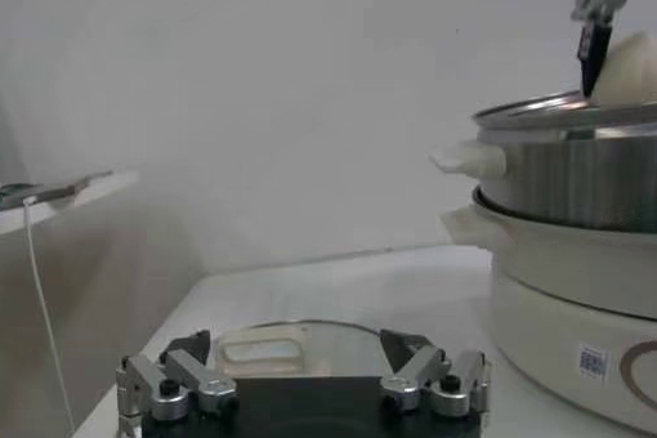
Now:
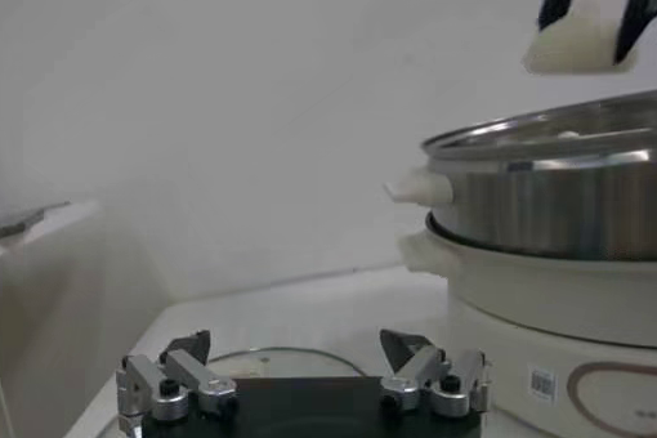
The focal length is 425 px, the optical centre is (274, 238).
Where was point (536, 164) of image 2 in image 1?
[598, 132]
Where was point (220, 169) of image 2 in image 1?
[259, 142]
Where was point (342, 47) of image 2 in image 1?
[388, 17]
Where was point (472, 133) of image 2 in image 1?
[527, 107]
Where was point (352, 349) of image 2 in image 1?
[390, 325]
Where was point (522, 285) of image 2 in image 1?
[575, 259]
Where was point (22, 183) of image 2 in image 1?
[67, 152]
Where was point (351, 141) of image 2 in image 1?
[393, 116]
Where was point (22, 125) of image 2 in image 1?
[68, 95]
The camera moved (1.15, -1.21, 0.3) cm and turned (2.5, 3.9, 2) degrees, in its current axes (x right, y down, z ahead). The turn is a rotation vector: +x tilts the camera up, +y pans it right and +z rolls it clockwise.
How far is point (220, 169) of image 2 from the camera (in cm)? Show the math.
Match in image 1: (259, 142)
Lens distortion: small
Corrected for the turn = (259, 142) rotated by (-2.5, -3.9, -2) degrees = (227, 162)
Shift in x = 227 − 220 = 7 px, too small to triangulate
Depth by eye ≈ 70.2 cm
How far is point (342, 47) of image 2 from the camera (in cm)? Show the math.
Match in image 1: (388, 17)
Lens distortion: small
Corrected for the turn = (388, 17) rotated by (-2.5, -3.9, -2) degrees = (348, 40)
Shift in y = 40 − 47 = -7 px, too small to triangulate
Depth by eye ≈ 64.1 cm
